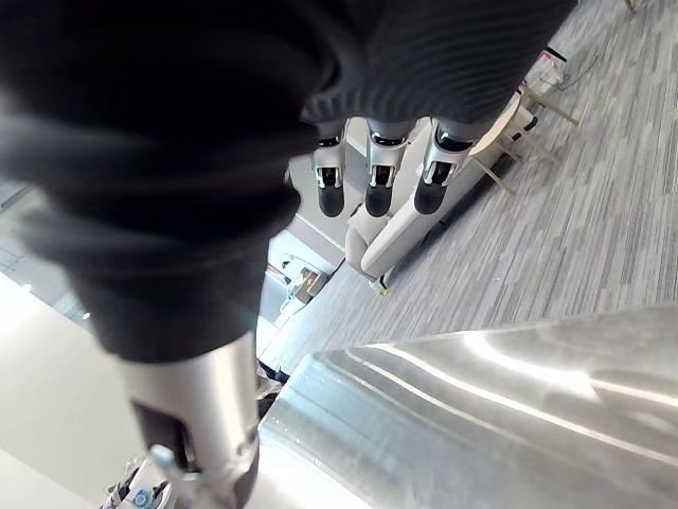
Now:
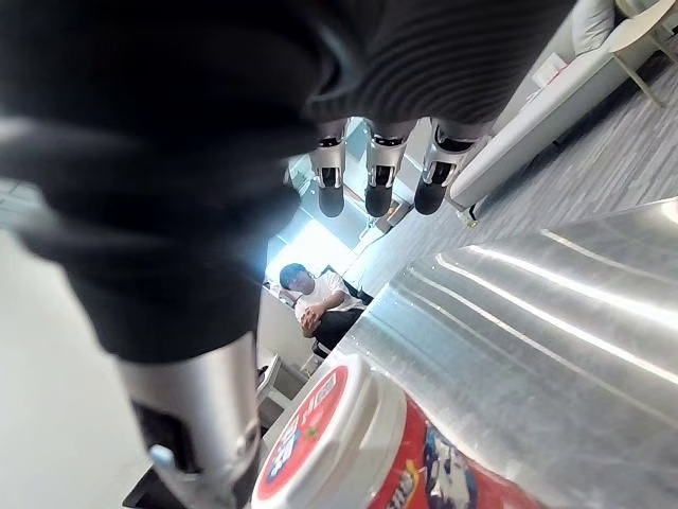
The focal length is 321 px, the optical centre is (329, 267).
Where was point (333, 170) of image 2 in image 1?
on the gripper
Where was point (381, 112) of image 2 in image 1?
on the gripper
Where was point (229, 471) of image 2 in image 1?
on the gripper
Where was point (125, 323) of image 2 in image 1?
on the gripper
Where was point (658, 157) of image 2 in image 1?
[516, 234]
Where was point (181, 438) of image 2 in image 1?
on the gripper
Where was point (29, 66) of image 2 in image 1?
on the gripper
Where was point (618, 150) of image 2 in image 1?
[486, 228]
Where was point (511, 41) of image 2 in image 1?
on the gripper
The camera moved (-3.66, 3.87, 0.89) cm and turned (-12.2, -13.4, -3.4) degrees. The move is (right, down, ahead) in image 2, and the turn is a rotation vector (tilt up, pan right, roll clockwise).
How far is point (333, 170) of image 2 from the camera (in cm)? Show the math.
Same point in image 1: it moves with the camera, so can't triangulate
Depth by eye ~ 17.1 cm
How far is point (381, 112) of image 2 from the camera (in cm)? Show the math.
Same point in image 1: it moves with the camera, so can't triangulate
Depth by eye ~ 8.5 cm
